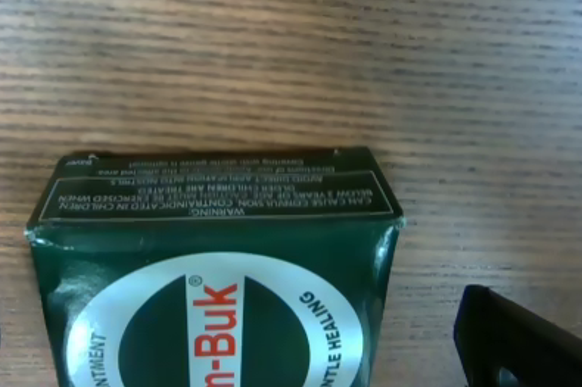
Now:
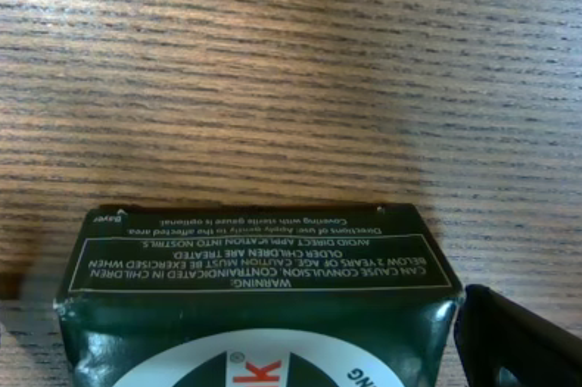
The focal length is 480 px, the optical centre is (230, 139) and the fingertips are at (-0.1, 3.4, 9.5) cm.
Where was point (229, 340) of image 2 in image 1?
[187, 263]
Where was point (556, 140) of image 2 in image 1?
[501, 85]
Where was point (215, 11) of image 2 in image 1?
out of view
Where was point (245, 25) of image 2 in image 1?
out of view
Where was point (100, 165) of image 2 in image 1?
[72, 113]
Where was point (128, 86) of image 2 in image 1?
[95, 35]
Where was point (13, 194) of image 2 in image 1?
out of view
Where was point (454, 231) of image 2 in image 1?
[410, 175]
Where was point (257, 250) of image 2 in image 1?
[215, 186]
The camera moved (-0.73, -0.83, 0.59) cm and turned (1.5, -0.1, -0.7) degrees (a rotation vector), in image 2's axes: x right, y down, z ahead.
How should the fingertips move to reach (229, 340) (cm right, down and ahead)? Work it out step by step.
Same point in image 1: (187, 263)
Lens distortion: small
Corrected for the turn = (187, 263) rotated by (-1.5, 0.1, 0.7) degrees = (186, 276)
Shift in y = 276 − 340 = -64 px
Pixels from centre = 276 − 139 = 137 px
Depth = (focal length × move down − pixels from centre × move ahead) ÷ shift = (480 × (-0.83) − 137 × 0.59) ÷ (-64) = (-398.4 − 80.83) ÷ (-64) = -479.23 ÷ (-64) = 7.5 cm
Right of the camera = (x − centre x) × depth ÷ focal length = (229 − 230) × 7.5 ÷ 480 = 0.0 cm
Down from the camera = (y − centre y) × depth ÷ focal length = (340 − 139) × 7.5 ÷ 480 = 3.1 cm
Offset = (right, down, depth) − fingertips = (0.0, 3.1, 7.5) − (-0.1, 3.4, 9.5) = (0.1, -0.3, -2.0) cm
Between the fingers? maybe
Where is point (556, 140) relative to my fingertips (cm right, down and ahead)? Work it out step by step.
Same point in image 1: (501, 85)
Lens distortion: small
Corrected for the turn = (501, 85) rotated by (-1.5, 0.1, 0.7) degrees = (502, 101)
Shift in x = 502 − 556 = -54 px
Pixels from centre = 502 − 230 = 272 px
Depth = (focal length × move right − pixels from centre × move ahead) ÷ shift = (480 × (-0.73) − 272 × 0.59) ÷ (-54) = (-350.4 − 160.48) ÷ (-54) = -510.88 ÷ (-54) = 9.5 cm
Right of the camera = (x − centre x) × depth ÷ focal length = (556 − 230) × 9.5 ÷ 480 = 6.5 cm
Down from the camera = (y − centre y) × depth ÷ focal length = (140 − 139) × 9.5 ÷ 480 = 0.0 cm
Offset = (right, down, depth) − fingertips = (6.5, 0.0, 9.5) − (-0.1, 3.4, 9.5) = (6.6, -3.4, 0.0) cm
Between the fingers? no
